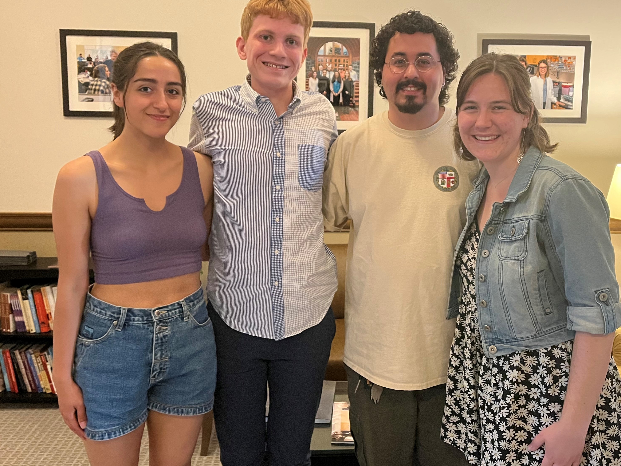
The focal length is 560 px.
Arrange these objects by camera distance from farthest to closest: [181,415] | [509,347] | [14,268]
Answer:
[14,268]
[181,415]
[509,347]

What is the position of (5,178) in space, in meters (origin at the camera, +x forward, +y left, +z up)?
(3.43, 1.80, 0.33)

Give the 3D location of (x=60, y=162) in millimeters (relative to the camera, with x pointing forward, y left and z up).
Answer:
(3423, 1485, 426)

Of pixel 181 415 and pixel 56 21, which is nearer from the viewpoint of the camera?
pixel 181 415

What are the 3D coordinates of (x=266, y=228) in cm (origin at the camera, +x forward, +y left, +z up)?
(157, 12, 1)

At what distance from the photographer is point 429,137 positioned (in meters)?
1.58

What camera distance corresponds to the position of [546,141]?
1348 mm

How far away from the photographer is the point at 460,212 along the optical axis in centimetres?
155

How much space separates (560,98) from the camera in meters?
3.33

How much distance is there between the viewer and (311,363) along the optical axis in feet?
5.29

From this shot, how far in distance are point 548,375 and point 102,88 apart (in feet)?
9.74

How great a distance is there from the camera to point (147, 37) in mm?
3274

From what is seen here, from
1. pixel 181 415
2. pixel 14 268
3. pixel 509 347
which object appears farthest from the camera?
pixel 14 268

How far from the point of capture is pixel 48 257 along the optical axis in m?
3.52

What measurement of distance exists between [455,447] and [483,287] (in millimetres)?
498

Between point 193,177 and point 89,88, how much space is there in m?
2.14

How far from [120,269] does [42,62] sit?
95.4 inches

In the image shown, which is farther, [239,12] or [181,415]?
[239,12]

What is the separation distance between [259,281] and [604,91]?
2821 mm

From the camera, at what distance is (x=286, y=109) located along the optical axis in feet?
5.37

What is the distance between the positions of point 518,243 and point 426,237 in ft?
1.00

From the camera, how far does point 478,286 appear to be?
1356 mm

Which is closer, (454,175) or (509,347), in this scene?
(509,347)
